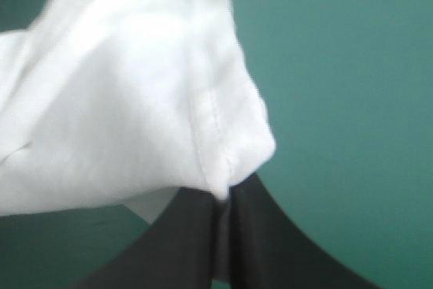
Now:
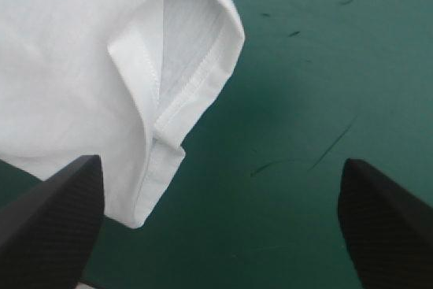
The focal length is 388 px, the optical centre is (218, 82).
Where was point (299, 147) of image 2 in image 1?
out of view
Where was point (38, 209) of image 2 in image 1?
on the gripper
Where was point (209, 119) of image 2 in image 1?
out of view
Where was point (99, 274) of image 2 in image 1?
out of view
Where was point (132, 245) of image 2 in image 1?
out of view
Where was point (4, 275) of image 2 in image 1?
on the gripper
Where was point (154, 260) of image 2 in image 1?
out of view
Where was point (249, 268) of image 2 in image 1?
out of view
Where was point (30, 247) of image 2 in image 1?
on the gripper
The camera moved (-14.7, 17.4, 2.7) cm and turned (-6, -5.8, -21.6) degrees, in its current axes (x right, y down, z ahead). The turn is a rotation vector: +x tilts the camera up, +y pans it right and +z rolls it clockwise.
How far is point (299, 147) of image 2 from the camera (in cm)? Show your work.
Match in image 1: out of view, so can't triangulate
Depth ≈ 21.6 cm
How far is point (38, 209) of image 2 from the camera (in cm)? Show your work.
Match in image 1: it moves with the camera, so can't triangulate
Depth ≈ 8.6 cm
